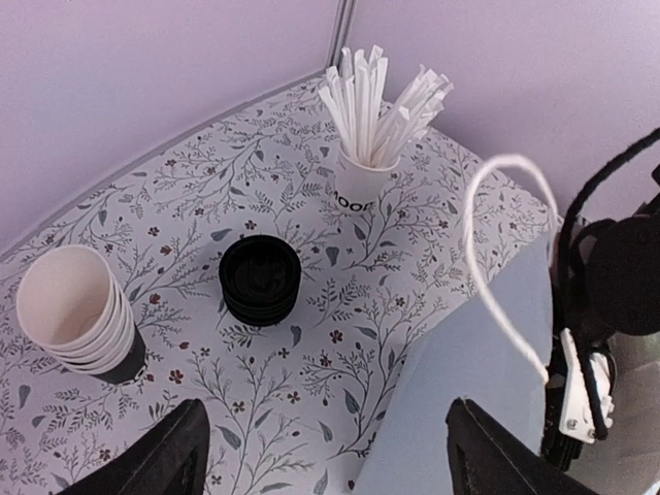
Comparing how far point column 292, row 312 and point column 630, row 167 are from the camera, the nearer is point column 292, row 312.
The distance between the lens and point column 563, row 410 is 0.168 metres.
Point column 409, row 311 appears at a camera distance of 0.461 metres.
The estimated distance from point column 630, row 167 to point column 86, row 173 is 1.046 metres.
